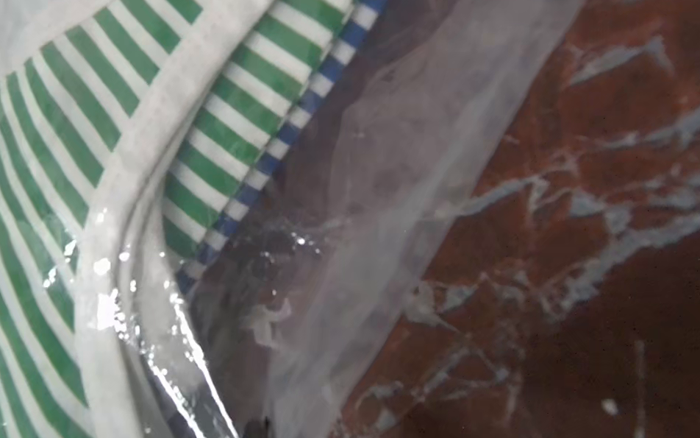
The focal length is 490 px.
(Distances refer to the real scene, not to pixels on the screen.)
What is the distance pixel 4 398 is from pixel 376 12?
13.0 centimetres

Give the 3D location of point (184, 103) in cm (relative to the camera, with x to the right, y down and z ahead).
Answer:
(-3.7, -2.4, 10.4)

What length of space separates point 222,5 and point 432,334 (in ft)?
0.263

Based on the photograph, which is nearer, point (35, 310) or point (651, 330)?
point (651, 330)

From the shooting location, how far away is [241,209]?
0.119 m

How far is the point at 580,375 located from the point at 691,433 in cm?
1.6

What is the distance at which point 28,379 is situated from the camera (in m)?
0.118

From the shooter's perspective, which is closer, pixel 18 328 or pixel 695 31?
pixel 695 31

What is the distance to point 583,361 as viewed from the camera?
0.100 metres

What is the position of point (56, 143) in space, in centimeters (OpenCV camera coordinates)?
(-7.5, -1.8, 11.5)

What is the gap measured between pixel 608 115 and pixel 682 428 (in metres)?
0.051

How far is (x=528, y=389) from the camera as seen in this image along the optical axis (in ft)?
0.341

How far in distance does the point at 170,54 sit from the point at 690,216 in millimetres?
102

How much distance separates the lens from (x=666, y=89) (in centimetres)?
10.0

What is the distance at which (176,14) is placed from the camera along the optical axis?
4.06 inches

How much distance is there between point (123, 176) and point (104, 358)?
0.128ft

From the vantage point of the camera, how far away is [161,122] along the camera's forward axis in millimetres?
104

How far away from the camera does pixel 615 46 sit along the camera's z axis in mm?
105

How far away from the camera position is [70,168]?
11.3 centimetres

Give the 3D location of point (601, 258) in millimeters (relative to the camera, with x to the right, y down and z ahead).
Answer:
(45, 6, 101)
